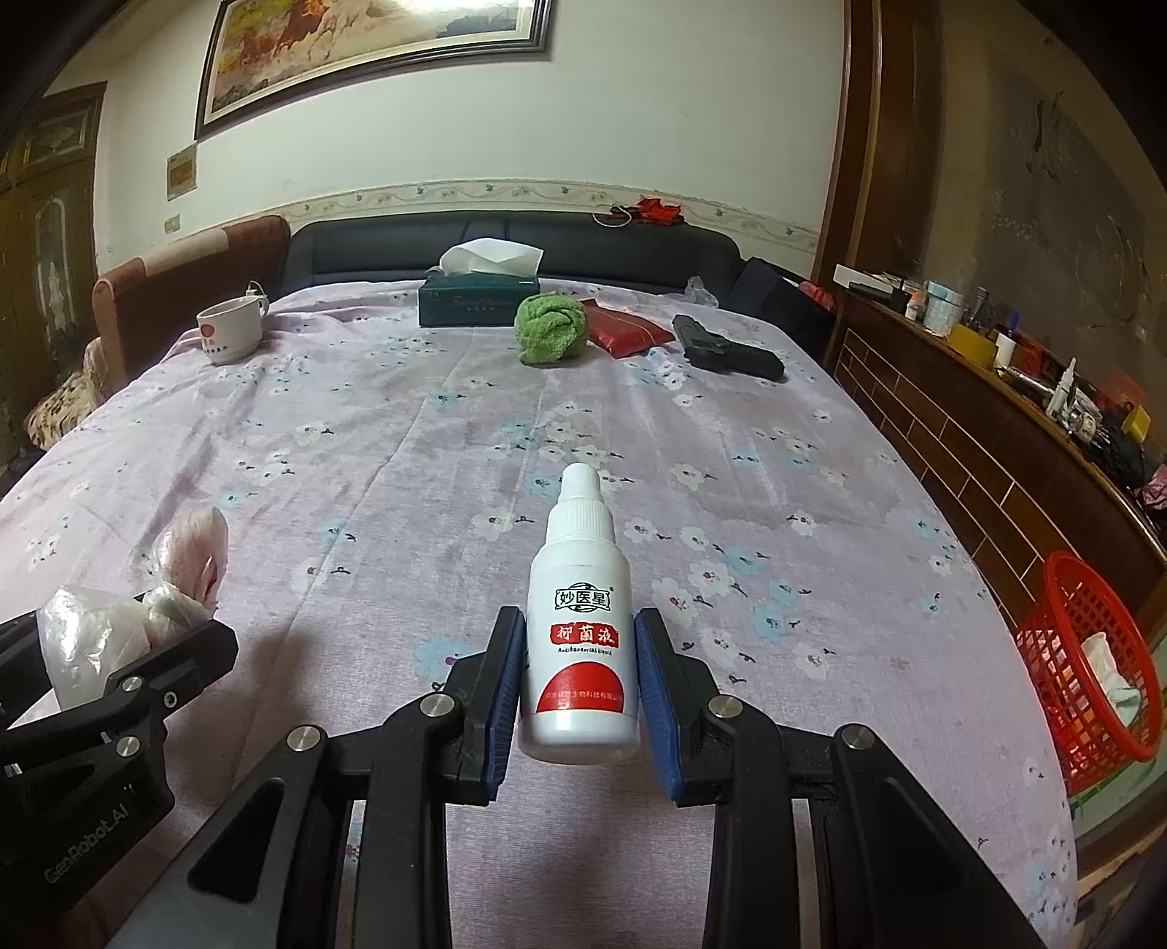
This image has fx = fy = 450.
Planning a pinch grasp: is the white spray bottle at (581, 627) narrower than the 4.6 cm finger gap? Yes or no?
yes
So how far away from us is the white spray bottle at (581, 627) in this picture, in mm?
106
